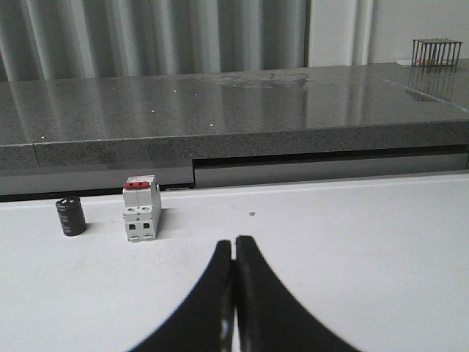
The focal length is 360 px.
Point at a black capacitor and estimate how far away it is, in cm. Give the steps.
Location: (69, 207)
Endpoints: (66, 196), (76, 235)
Apparent size = √((76 − 66)² + (235 − 196)²) = 40 px
Real size ≈ 5.2 cm
Depth = focal length × real size / apparent size = 360 × 5.2 / 40 = 46.8 cm
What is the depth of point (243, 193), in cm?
57.2
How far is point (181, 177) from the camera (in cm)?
58.7
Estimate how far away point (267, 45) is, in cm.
106.9
